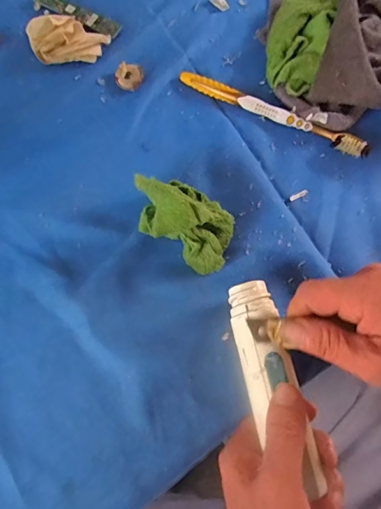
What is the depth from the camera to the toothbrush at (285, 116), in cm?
37.6
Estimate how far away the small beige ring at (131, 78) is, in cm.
38.8
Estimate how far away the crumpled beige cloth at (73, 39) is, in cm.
39.1
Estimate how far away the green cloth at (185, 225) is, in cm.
31.5
